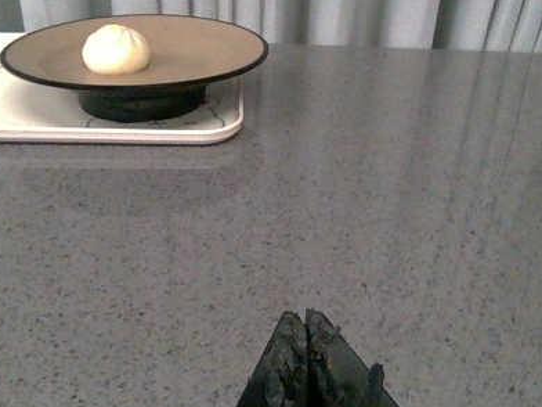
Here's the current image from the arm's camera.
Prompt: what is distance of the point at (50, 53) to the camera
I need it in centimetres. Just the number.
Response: 48.1

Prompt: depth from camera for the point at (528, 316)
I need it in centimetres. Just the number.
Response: 27.5

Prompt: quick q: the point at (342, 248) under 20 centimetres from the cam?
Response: No.

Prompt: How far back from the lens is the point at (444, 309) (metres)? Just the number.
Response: 0.277

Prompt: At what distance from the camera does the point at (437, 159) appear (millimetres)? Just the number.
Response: 422

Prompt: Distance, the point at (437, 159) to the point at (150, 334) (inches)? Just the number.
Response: 10.5

